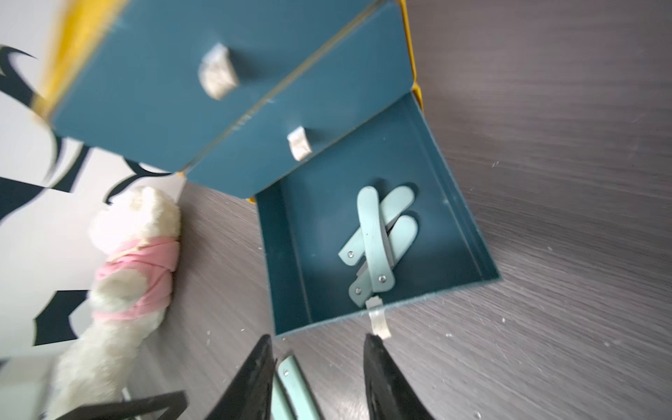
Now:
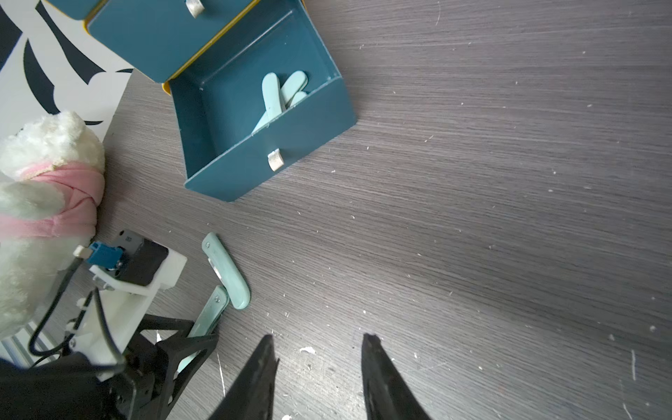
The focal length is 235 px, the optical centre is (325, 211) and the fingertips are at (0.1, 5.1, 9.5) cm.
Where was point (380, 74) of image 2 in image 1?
[526, 214]
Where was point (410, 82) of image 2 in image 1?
[578, 241]
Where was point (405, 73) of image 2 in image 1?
[569, 223]
